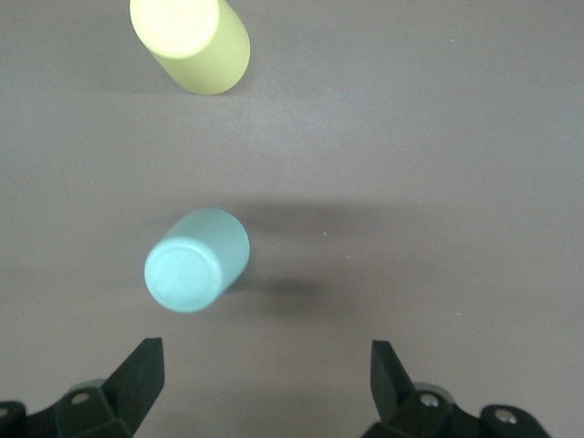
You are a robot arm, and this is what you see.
The fingertips would draw even with the yellow cup near [192, 41] after a forward move of 79 mm.
To reach the yellow cup near [192, 41], the hand has to go left.
Ignoring sideways offset, the green cup near [196, 260] is ahead of the fingertips along the gripper's pointing direction by 84 mm.
The planar move that aligns the end effector with the green cup near [196, 260] is 56 mm to the left and 22 mm up.
Viewed through the wrist-mounted camera, the yellow cup near [192, 41] is displaced vertically from the gripper's boresight by 165 mm up.
